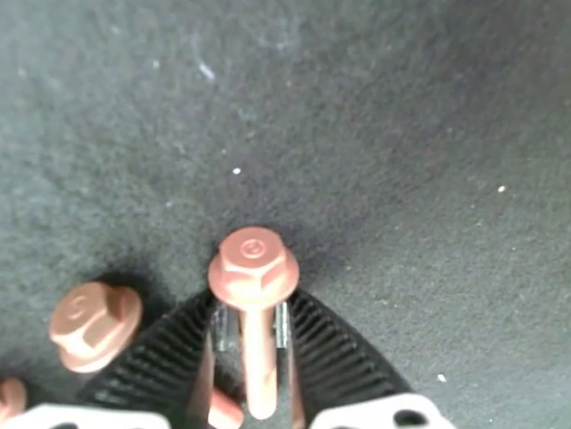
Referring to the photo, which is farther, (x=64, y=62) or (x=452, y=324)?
(x=452, y=324)

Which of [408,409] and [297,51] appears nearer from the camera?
[408,409]

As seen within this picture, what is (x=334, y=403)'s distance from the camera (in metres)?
0.079

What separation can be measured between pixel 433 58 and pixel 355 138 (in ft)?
0.086

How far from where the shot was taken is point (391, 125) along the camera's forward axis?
0.377ft

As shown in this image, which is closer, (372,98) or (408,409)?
(408,409)

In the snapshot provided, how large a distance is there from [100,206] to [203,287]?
39 mm

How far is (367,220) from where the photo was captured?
0.132 meters

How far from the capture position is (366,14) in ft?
0.319

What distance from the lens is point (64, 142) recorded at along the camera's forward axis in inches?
3.87

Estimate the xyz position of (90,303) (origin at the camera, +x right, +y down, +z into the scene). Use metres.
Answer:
(-0.049, 0.022, 0.111)

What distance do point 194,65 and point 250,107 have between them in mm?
16

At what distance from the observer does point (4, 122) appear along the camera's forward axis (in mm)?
93

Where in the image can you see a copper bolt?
(256,353)

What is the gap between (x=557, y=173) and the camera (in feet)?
0.455

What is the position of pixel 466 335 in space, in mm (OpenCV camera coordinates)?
(74, 49, 181)

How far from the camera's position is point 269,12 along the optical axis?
92mm

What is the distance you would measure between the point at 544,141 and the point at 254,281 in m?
0.094
